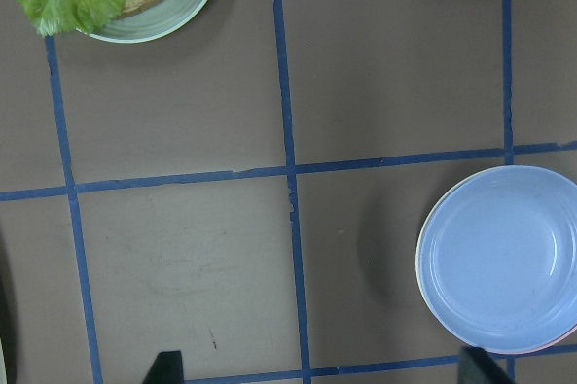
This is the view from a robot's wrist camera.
1. how far r the fingers from the plate seen at (x=504, y=249)
Options: 880 millimetres | 425 millimetres | 205 millimetres
425 millimetres
